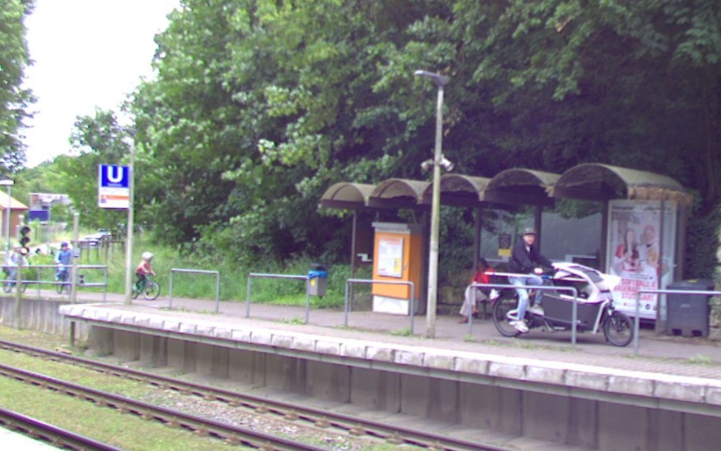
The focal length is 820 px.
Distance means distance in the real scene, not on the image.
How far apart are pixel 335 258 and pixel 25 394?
32.2ft

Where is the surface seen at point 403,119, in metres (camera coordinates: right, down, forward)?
(1.04, -2.43, 19.19)

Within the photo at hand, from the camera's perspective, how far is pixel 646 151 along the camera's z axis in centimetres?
1457

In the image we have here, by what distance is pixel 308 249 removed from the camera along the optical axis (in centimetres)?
2511

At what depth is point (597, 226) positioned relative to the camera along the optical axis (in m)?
16.0

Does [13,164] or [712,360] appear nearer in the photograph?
[712,360]

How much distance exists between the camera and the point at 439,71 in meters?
15.9

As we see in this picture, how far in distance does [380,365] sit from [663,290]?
185 inches

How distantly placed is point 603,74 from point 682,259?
4.25 meters

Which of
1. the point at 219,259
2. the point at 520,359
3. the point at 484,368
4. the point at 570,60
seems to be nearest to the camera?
the point at 484,368

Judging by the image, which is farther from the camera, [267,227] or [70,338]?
[267,227]

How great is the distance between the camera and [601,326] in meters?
12.1

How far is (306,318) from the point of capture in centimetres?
1892

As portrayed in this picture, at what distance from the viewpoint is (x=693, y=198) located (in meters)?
14.1

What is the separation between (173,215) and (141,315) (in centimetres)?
798

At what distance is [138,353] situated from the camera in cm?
1908

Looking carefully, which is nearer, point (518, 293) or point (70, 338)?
point (518, 293)

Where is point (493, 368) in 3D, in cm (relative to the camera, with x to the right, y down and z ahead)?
(175, 182, 1056)

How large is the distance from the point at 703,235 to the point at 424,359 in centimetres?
576

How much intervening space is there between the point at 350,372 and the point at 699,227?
21.6 ft

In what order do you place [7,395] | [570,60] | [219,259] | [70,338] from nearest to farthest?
[570,60] < [7,395] < [70,338] < [219,259]

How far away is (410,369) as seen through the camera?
459 inches

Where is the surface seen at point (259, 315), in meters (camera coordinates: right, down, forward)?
(-2.38, 2.12, 20.13)
